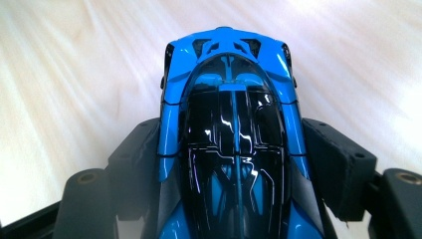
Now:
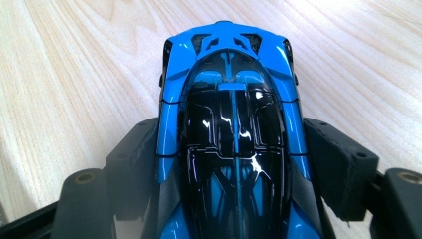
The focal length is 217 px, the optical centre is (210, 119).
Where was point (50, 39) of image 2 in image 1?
[52, 144]
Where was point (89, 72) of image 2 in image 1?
hidden
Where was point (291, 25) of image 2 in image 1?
hidden
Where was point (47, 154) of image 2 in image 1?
out of view
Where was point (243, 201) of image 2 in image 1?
moved
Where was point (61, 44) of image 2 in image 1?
[65, 151]
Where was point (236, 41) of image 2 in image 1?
moved
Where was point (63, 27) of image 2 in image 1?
[65, 127]
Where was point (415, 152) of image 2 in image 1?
out of view
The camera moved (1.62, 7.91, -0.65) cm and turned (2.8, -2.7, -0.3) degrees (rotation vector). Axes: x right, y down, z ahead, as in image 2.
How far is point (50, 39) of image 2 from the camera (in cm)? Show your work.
Match in image 1: (52, 144)
Lens distortion: small
Without the rotation = (52, 144) rotated by (-2.8, 2.7, 0.3) degrees = (66, 153)
Shift in y = 153 - 39 = 114 px
Pixels from centre = 153 - 119 = 34 px
Depth = (focal length × move down - pixels from centre × move ahead) / shift = (217 × 7.91 - 34 × (-0.65)) / 114 = (1716.47 - (-22.1)) / 114 = 1738.57 / 114 = 15.3 cm
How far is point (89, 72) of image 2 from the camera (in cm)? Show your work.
Match in image 1: hidden, so can't triangulate
Estimated depth ≈ 13.7 cm
